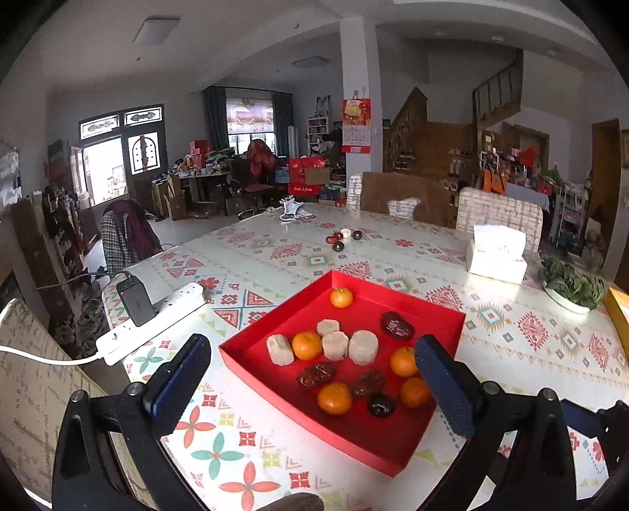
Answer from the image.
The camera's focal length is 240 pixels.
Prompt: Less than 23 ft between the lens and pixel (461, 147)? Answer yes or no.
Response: yes

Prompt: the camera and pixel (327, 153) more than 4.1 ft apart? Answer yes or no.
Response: yes

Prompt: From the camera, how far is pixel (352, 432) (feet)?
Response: About 0.6 ft from the camera.

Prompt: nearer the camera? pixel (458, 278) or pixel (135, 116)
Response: Closer: pixel (458, 278)

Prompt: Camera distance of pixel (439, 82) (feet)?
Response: It's roughly 10.6 ft from the lens.

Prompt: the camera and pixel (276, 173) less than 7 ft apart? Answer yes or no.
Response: no

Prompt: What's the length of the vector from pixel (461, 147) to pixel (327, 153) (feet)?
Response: It's about 7.5 ft.

